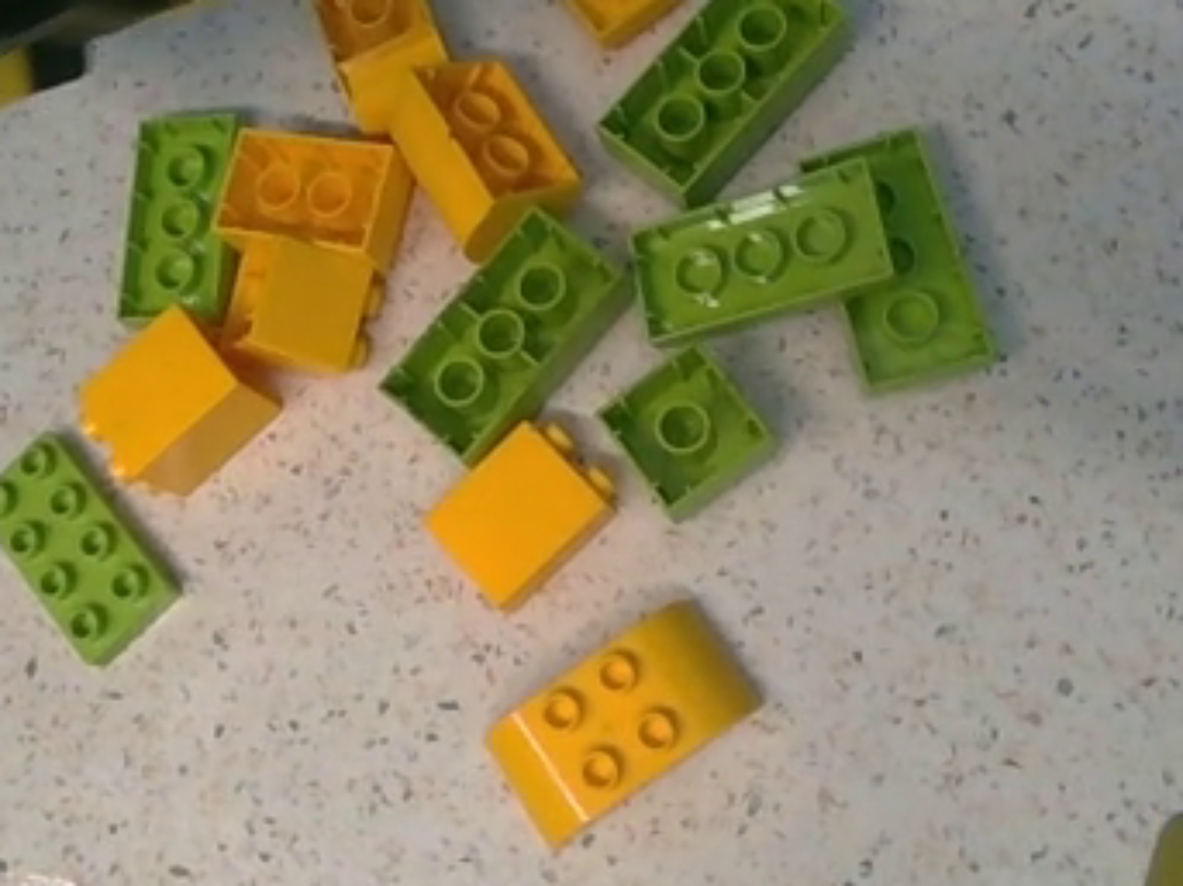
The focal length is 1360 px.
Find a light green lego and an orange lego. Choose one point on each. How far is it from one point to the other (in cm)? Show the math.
Light green lego: pixel (688, 425), depth ≈ 34.0 cm
Orange lego: pixel (663, 691), depth ≈ 31.8 cm
Offset in the image plane ≈ 6.3 cm
Depth offset = 34.0 − 31.8 = 2.2 cm
Total distance = √(offset in the image plane² + depth offset²) = √(6.3² + 2.2²) = 6.7 cm
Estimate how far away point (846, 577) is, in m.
0.331
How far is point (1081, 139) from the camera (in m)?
0.343
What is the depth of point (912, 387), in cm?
33.8
